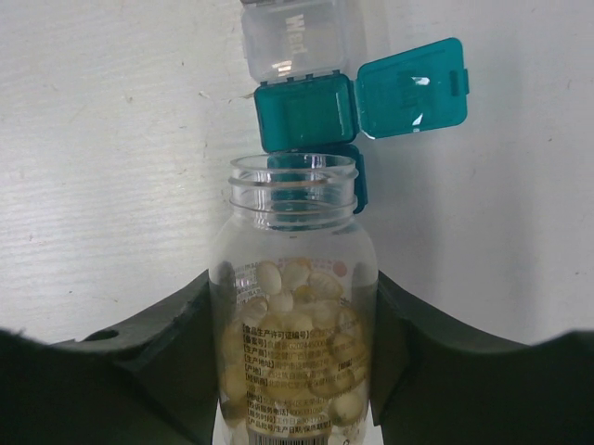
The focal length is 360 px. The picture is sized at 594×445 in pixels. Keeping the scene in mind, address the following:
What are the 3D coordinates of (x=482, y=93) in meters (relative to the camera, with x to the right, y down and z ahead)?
(0.082, -0.059, 0.159)

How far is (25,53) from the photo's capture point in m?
0.165

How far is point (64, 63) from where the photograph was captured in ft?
0.541

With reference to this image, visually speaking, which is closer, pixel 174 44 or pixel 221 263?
pixel 221 263

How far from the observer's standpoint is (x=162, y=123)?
168 mm

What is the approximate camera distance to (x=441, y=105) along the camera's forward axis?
0.402ft

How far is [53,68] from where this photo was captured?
6.51 inches

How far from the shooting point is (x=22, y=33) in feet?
0.536

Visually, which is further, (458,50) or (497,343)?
(458,50)

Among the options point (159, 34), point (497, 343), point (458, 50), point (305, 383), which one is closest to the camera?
point (497, 343)

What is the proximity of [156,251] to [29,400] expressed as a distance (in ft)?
0.468

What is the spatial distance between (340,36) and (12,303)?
208mm

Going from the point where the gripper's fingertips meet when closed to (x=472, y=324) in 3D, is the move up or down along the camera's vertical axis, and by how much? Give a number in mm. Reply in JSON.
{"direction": "down", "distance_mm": 32}

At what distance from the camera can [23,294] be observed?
18.7 centimetres

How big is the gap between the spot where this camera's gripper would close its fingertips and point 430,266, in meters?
0.069

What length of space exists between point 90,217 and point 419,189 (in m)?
0.160

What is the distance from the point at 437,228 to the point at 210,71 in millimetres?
128

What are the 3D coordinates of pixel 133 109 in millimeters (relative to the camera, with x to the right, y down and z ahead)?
(-77, -54, 167)

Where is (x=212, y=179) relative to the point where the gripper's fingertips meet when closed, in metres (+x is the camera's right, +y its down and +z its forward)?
(-0.039, -0.039, 0.022)

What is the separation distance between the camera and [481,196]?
0.547 feet

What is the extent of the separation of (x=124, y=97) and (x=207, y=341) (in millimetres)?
124

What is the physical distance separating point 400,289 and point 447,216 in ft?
0.248

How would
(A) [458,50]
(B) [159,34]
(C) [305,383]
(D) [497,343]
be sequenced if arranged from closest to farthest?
1. (D) [497,343]
2. (C) [305,383]
3. (A) [458,50]
4. (B) [159,34]

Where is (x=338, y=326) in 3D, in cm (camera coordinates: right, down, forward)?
(1.0, 2.7, 9.5)

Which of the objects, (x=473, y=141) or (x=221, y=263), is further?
(x=473, y=141)

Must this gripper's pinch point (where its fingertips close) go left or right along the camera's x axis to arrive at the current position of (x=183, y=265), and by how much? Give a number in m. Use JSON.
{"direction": "left", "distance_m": 0.056}

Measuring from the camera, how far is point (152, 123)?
0.168m
